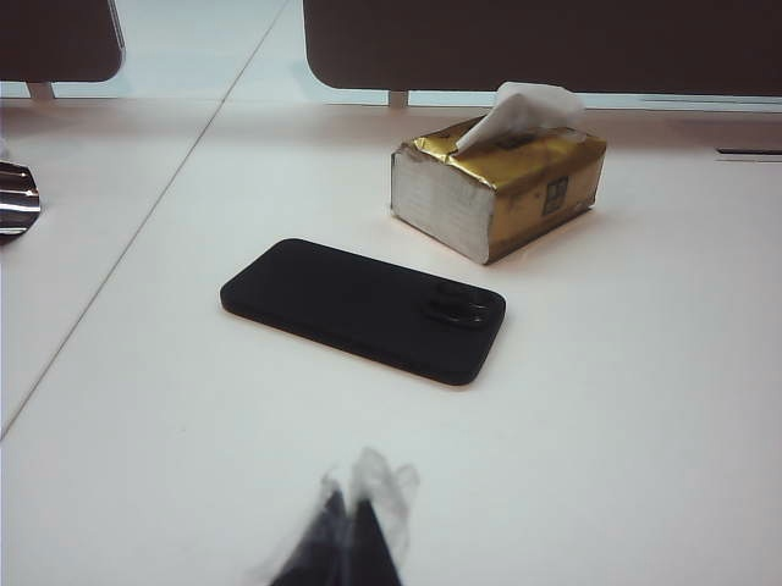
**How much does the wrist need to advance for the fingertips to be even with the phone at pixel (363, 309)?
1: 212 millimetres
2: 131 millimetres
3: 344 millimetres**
1

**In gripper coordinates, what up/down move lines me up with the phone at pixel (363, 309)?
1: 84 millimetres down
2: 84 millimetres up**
1

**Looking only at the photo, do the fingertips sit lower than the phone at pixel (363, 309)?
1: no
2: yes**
2

